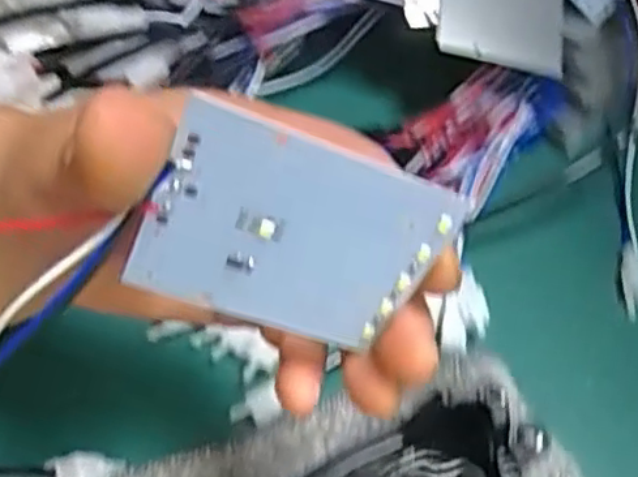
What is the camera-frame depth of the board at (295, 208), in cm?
20.2
